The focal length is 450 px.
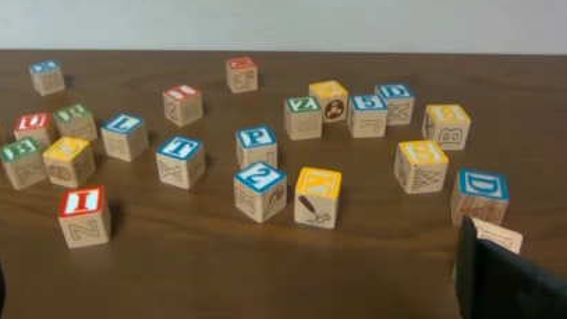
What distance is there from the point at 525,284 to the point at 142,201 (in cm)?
32.0

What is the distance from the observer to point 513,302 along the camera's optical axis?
87 millimetres

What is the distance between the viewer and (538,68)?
1.888ft

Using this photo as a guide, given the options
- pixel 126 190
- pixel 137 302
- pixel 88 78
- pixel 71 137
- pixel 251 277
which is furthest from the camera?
pixel 88 78

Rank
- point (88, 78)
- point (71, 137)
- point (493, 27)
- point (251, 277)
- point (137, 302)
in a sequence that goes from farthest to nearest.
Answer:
point (493, 27) > point (88, 78) > point (71, 137) > point (251, 277) > point (137, 302)

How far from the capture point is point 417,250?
0.333 m

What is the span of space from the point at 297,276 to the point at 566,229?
20.5 centimetres

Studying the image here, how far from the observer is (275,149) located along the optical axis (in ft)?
1.236

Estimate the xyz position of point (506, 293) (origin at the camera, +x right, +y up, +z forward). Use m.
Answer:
(0.040, -0.024, 0.089)

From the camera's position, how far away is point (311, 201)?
33.6 centimetres

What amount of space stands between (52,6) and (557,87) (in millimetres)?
646

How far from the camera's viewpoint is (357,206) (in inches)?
14.43

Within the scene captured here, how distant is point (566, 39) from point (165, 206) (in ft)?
1.761

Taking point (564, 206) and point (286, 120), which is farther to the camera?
point (286, 120)

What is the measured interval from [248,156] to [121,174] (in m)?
0.116

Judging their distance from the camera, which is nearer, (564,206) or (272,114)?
(564,206)

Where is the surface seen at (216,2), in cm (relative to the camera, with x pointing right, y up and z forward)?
(-8.8, 20.8, 57.8)

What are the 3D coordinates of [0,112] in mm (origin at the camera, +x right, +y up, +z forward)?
(-322, 53, 477)

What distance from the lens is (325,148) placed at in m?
0.428

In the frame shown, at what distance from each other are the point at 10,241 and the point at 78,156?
8.4 cm

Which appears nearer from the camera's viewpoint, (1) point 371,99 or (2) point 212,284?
(2) point 212,284

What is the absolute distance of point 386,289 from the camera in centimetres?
30.5

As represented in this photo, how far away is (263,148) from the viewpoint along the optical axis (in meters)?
0.374
